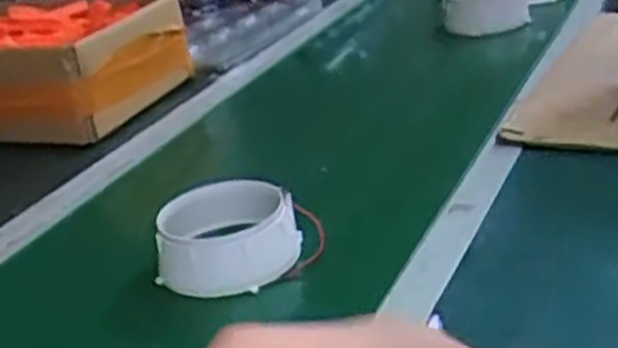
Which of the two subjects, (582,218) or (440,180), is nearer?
(582,218)

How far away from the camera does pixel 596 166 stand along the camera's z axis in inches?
30.88

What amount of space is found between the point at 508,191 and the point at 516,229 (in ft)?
0.23

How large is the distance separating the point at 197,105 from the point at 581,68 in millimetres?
532

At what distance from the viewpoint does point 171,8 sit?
118.5 centimetres

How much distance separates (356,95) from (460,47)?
174mm

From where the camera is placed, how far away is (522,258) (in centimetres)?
68.7

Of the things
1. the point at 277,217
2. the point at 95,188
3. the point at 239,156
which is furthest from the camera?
the point at 239,156

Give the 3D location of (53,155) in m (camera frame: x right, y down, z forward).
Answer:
(-0.315, -0.023, 1.063)

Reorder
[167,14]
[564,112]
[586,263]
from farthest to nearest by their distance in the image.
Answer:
[167,14]
[564,112]
[586,263]

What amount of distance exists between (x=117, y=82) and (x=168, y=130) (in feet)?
0.40

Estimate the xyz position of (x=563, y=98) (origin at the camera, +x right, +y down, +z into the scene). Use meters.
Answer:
(0.264, -0.078, 0.912)

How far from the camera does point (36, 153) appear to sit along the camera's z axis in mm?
1080

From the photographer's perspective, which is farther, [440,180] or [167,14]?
[440,180]

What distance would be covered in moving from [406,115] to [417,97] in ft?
0.12

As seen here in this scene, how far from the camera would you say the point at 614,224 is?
2.295 feet

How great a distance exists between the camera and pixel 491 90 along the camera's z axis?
1310 mm

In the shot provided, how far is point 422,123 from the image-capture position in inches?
52.30

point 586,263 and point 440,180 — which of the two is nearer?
point 586,263

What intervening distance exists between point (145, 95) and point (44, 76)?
15.0 cm

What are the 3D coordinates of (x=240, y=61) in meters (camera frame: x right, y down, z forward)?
(-0.102, -0.167, 1.290)

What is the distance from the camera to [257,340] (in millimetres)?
170

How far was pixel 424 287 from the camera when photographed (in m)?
0.70
